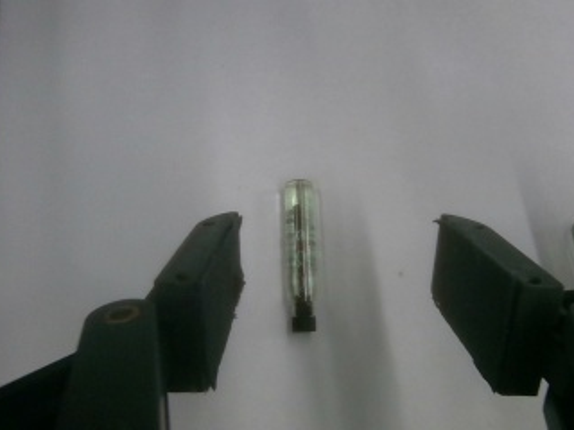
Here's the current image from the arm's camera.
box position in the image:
No box in this image.
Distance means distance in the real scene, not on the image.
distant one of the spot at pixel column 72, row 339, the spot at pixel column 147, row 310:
The spot at pixel column 72, row 339.
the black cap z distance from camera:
0.130 meters.
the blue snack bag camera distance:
No blue snack bag visible.
